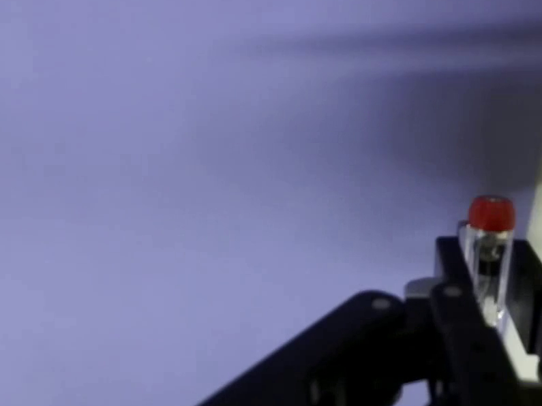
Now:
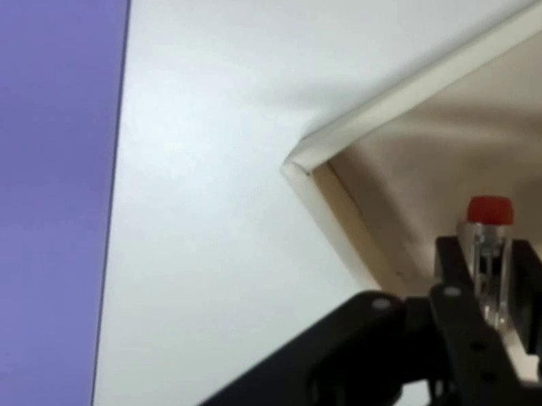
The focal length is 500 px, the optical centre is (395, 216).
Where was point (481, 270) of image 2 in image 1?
moved
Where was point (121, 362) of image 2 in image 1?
out of view
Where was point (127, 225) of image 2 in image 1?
hidden
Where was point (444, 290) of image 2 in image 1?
on the gripper
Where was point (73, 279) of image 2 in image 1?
hidden
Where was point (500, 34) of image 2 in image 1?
out of view
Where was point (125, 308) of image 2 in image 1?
hidden
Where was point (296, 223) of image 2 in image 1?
out of view
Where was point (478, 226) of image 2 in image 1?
moved
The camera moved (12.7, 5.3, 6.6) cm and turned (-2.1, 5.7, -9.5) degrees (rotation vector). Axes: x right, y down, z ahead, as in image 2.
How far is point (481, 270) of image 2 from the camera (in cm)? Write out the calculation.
In image 1: it moved, so can't triangulate
Estimated depth ≈ 16.2 cm
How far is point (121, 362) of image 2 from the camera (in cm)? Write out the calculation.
In image 1: out of view, so can't triangulate
Estimated depth ≈ 20.8 cm
